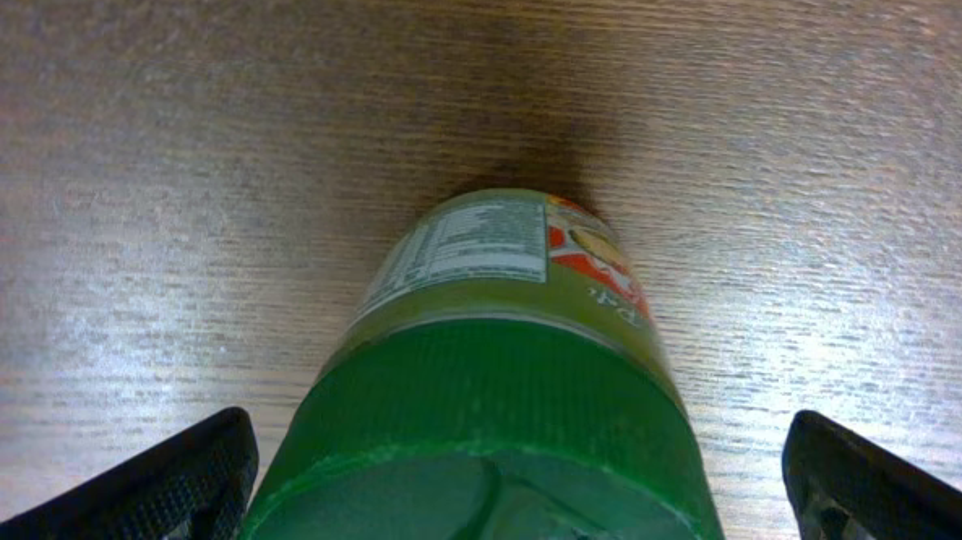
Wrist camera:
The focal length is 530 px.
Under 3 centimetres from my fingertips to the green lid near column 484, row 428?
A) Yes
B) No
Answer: B
